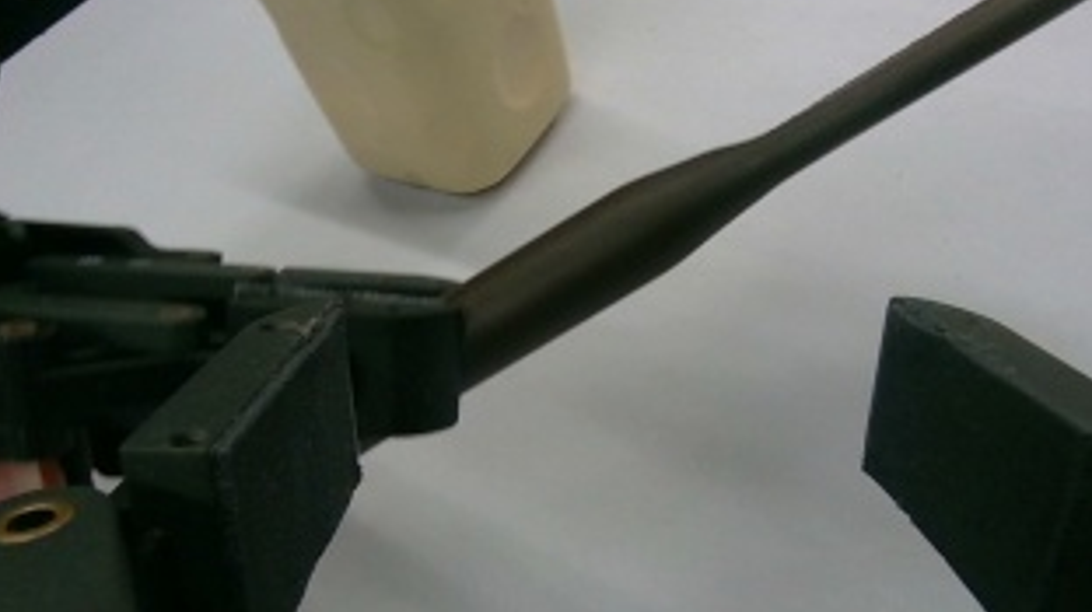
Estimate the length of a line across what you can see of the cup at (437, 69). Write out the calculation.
True size ≈ 10.3 cm
Edges: (302, 69), (568, 69)
Size in the image = 568 - 302 = 266 px
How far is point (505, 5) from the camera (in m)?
0.27
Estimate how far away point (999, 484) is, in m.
0.08
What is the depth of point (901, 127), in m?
0.28
